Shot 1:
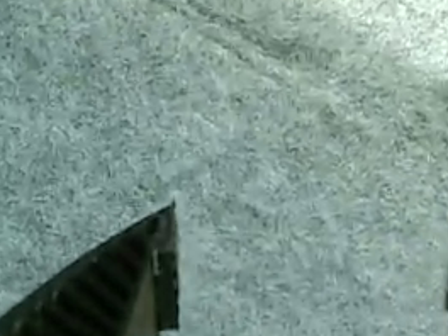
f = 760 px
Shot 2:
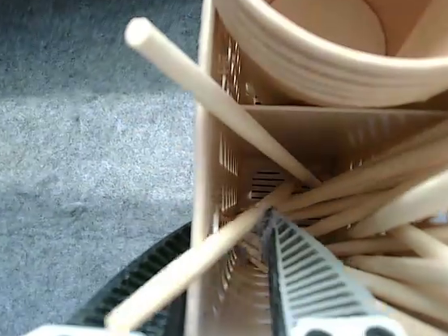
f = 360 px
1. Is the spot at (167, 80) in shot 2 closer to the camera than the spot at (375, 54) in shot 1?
Yes.
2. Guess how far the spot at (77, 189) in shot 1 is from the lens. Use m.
~0.222 meters.
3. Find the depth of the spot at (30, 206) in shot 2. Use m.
~0.177 meters.
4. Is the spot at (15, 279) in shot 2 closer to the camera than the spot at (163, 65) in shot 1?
Yes.
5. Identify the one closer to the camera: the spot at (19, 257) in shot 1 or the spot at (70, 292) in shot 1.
The spot at (70, 292) in shot 1.
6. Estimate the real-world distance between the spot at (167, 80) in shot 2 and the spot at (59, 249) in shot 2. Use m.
~0.096 meters.
